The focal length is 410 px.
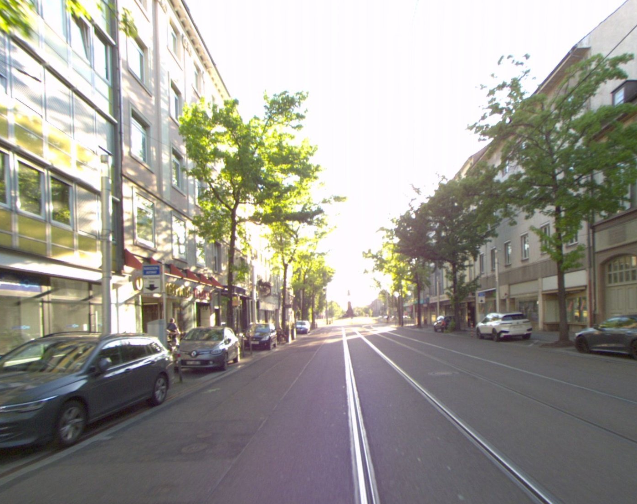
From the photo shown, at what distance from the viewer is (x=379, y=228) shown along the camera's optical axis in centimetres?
5340

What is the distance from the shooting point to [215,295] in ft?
96.7

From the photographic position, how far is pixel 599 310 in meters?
21.8

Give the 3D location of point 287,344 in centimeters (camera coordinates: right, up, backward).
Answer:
(-207, -640, -2783)

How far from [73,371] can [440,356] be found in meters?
12.6

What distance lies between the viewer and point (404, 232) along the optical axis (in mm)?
35366

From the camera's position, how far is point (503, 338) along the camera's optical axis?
22.3m

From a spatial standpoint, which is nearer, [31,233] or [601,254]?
[31,233]

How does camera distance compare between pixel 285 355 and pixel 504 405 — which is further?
pixel 285 355

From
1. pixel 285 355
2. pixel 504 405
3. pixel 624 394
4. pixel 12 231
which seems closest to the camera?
pixel 504 405

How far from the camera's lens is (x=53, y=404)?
208 inches

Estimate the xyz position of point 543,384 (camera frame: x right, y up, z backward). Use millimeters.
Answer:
(5162, -3020, -8889)

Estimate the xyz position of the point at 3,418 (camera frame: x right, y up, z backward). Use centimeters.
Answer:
(-370, -197, -482)

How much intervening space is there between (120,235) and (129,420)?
11345mm

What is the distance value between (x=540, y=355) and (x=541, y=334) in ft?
41.7

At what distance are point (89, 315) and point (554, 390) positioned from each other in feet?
53.7

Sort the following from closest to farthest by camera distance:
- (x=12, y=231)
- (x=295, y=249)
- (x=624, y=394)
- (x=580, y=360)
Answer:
(x=624, y=394) → (x=12, y=231) → (x=580, y=360) → (x=295, y=249)

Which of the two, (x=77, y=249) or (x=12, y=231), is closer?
(x=12, y=231)

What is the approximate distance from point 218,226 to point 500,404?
51.3ft

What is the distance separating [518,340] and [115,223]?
21196 mm

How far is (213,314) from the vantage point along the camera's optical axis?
28.6 m

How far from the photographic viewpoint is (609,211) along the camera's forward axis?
1941 centimetres

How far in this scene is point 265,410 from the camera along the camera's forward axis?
7.50 metres
